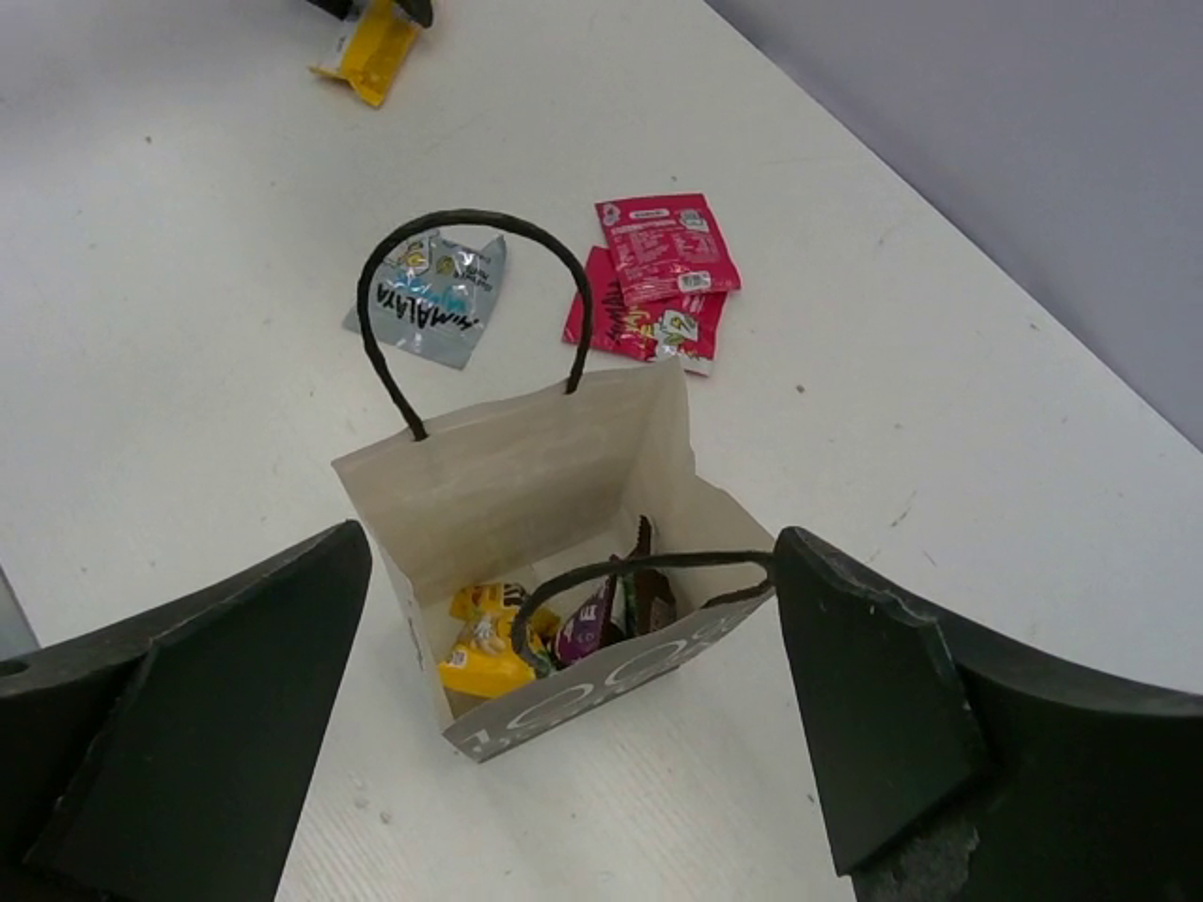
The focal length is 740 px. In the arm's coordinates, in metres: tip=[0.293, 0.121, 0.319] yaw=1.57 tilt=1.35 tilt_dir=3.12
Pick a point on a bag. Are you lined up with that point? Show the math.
Bag: at (523, 489)
Going straight down, the gripper lands at: (531, 726)
Offset right in the image ≈ -0.011 m
Offset up in the image ≈ 0.083 m
Image right, in the arm's axes = (cos(yaw), sin(yaw)) = (cos(1.57), sin(1.57)) = (0.001, 1.000)
Image up, in the arm's axes = (-sin(yaw), cos(yaw)) = (-1.000, 0.001)
Move = offset right × image right + offset up × image up = -0.011 × (0.001, 1.000) + 0.083 × (-1.000, 0.001) = (-0.083, -0.011) m
Goal = tip + move = (0.293, 0.121) + (-0.083, -0.011) = (0.210, 0.110) m
Length of the move = √((-0.083)² + (-0.011)²) = 0.084 m
Lined up (within 0.02 m)? 0.084 ≥ 0.02, so no
